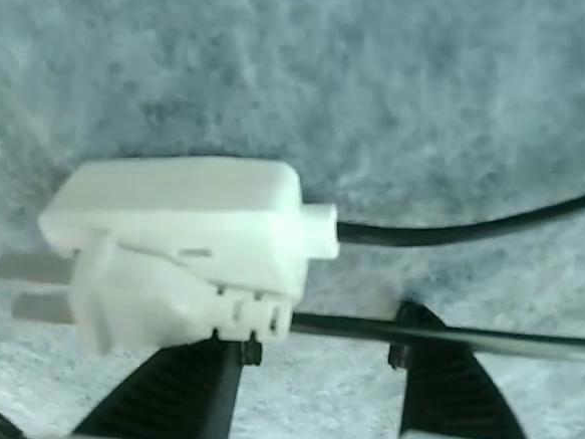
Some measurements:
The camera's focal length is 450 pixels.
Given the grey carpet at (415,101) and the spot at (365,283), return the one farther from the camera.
spot at (365,283)
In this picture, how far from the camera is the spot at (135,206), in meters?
0.096
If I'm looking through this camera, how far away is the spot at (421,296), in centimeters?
12.6
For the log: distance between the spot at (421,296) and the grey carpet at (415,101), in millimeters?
60
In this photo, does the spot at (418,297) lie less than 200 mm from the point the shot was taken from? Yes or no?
yes
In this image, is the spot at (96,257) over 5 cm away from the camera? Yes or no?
yes
